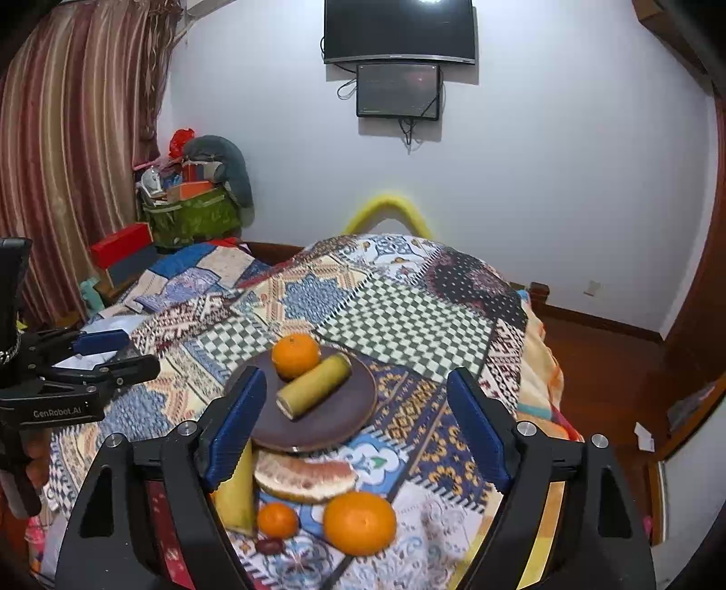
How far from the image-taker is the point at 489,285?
57.1 cm

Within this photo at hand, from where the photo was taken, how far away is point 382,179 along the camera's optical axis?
4.411 feet

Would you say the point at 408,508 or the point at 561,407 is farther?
the point at 561,407

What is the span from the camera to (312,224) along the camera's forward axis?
1616mm

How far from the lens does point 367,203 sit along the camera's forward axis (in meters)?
1.44

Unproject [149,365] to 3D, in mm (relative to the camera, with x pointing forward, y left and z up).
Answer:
(155, 143, -45)

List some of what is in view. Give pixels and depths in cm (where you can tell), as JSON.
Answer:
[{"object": "pomelo wedge", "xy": [304, 475], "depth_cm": 23.1}, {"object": "dark red date", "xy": [268, 547]}, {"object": "wooden floor", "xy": [603, 362]}, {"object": "dark round plate", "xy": [350, 409], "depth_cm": 32.0}]

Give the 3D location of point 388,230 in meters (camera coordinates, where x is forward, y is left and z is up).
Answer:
(1.476, -0.179, 0.378)

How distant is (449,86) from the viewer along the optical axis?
97.3 centimetres

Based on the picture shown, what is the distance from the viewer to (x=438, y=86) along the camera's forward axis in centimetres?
93.6

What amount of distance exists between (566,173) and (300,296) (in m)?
1.37

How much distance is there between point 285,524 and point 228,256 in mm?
1010

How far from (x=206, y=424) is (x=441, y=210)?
4.741 ft

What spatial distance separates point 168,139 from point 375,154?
1.62 m

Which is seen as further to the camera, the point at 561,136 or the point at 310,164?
the point at 310,164

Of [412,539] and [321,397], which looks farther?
[321,397]

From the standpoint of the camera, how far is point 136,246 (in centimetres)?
90.5

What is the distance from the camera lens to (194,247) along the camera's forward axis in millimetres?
1045
